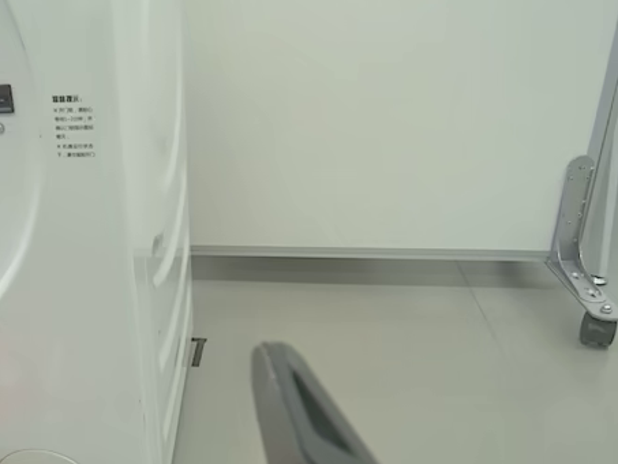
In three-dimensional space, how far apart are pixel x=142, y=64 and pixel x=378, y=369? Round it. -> ~64 cm
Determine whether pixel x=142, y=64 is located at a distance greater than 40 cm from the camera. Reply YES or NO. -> YES
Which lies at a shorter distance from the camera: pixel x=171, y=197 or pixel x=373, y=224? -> pixel x=171, y=197
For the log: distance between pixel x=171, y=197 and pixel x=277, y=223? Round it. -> ~43 cm
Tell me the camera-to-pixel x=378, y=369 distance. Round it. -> ~107 cm
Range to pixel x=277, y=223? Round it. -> ~122 cm
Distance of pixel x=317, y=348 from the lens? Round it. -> ~111 cm
